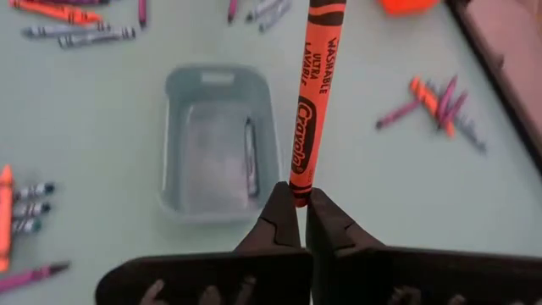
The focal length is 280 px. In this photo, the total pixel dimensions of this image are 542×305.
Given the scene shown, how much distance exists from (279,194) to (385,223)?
257 mm

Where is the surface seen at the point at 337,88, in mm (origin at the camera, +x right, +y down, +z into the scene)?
(86, -89, 376)

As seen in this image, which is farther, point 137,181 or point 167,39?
point 167,39

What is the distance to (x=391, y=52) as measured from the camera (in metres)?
0.424

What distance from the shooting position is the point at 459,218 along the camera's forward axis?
0.333 m

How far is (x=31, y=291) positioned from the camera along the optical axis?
22.2 centimetres

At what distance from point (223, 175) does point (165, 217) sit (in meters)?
0.069

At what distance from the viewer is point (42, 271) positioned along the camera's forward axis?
22.4 centimetres

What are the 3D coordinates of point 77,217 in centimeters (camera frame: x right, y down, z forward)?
(-18.3, 5.9, 25.1)

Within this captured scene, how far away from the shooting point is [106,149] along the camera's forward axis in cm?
28.2

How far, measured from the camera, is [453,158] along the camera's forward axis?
0.368 m

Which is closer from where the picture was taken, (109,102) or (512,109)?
(109,102)

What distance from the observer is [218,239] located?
10.57 inches

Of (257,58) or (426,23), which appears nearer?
(257,58)

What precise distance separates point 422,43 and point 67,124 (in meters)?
0.507

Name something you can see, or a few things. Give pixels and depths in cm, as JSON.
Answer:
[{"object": "orange crayon", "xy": [312, 93], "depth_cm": 8.2}]

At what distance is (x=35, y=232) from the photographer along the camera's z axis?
23.9 cm

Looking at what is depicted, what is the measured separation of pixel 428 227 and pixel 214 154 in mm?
261
